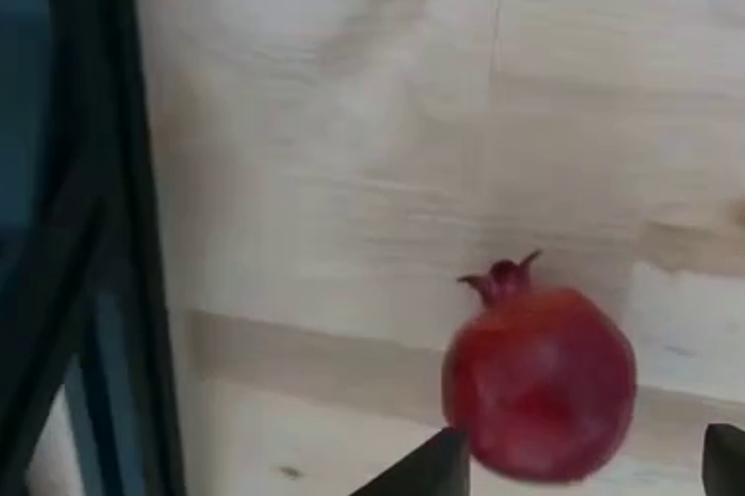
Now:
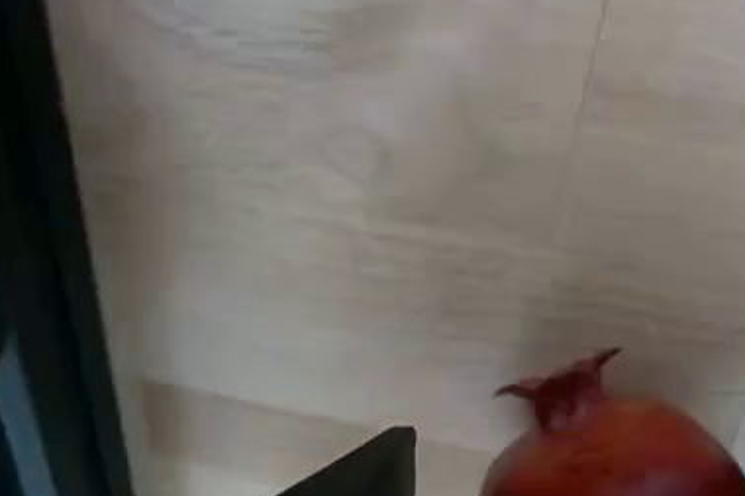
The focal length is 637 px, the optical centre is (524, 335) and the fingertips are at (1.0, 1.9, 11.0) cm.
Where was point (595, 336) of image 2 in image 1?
[513, 251]
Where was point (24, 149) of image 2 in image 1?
[128, 134]
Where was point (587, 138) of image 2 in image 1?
[494, 112]
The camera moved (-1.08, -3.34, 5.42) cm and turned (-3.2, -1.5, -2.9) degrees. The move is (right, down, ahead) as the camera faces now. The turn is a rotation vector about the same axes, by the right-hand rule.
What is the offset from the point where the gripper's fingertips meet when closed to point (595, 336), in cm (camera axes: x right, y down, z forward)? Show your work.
Same point in image 1: (513, 251)
Lens distortion: small
With the camera's turn undone = (513, 251) rotated by (3.2, 1.5, 2.9) degrees = (535, 214)
Parallax in y = 214 - 336 = -122 px
Pixels from centre = 214 - 335 = -121 px
Depth = (focal length * move down - pixels from centre * move ahead) / parallax = (637 * (-3.34) - (-121) * 5.42) / (-122) = (-2127.58 - (-655.82)) / (-122) = -1471.76 / (-122) = 12.1 cm
Right of the camera = (x - centre x) * depth / focal length = (595 - 524) * 12.1 / 637 = 1.3 cm
Down from the camera = (y - centre y) * depth / focal length = (336 - 335) * 12.1 / 637 = 0.0 cm
Offset = (right, down, depth) - fingertips = (1.3, 0.0, 12.1) - (1.0, 1.9, 11.0) = (0.3, -1.9, 1.1) cm
Is that point where the fingertips would close? no
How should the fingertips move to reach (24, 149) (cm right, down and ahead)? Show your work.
Same point in image 1: (128, 134)
Lens distortion: small
With the camera's turn undone = (128, 134) rotated by (3.2, 1.5, 2.9) degrees = (155, 78)
Parallax in x = 155 - 24 = 131 px
Pixels from centre = 155 - 524 = -369 px
Depth = (focal length * move right - pixels from centre * move ahead) / parallax = (637 * (-1.08) - (-369) * 5.42) / 131 = (-687.96 - (-1999.98)) / 131 = 1312.02 / 131 = 10.0 cm
Right of the camera ~ -8.0 cm
Down from the camera ~ -3.0 cm
Offset = (right, down, depth) - fingertips = (-8.0, -3.0, 10.0) - (1.0, 1.9, 11.0) = (-9.0, -4.9, -1.0) cm
Is that point where the fingertips would close? no
